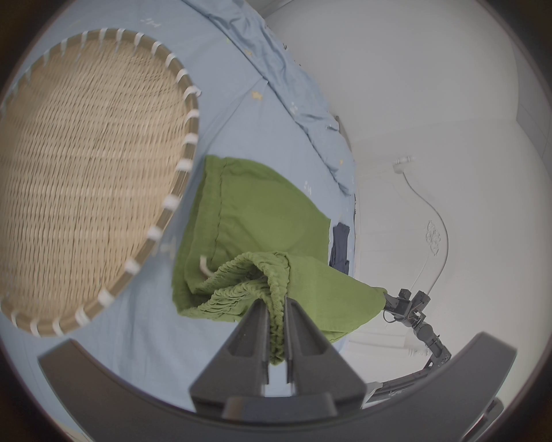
Question: Find the distance between the surface at <248, 200> and the surface at <214, 173>. A rough figure will do. Answer in a sentence.
Answer: distance from the surface at <248, 200> to the surface at <214, 173> is roughly 7 centimeters

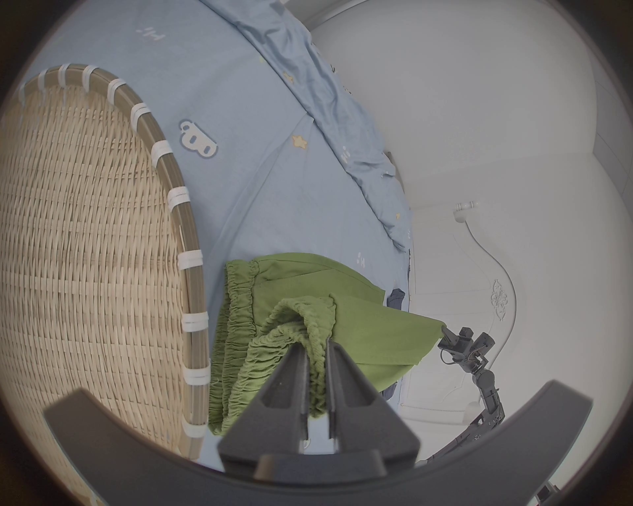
Question: Find the distance between the surface at <395, 121> and the surface at <410, 171>. A rough figure will do. Answer in a sentence.
Answer: distance from the surface at <395, 121> to the surface at <410, 171> is roughly 52 centimeters

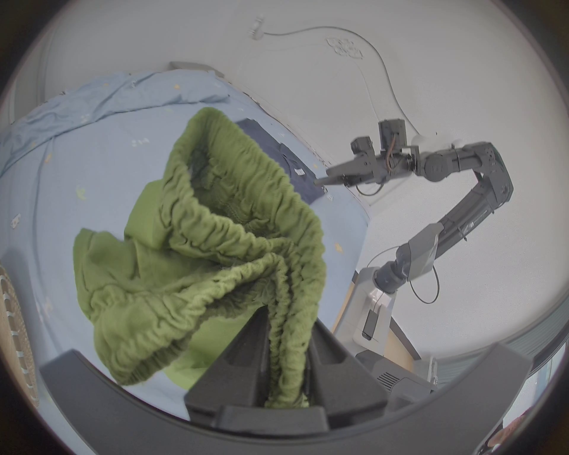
Question: Find the distance between the surface at <355, 291> and the surface at <386, 114>. A rough figure will do. Answer in a sentence.
Answer: distance from the surface at <355, 291> to the surface at <386, 114> is roughly 76 centimeters

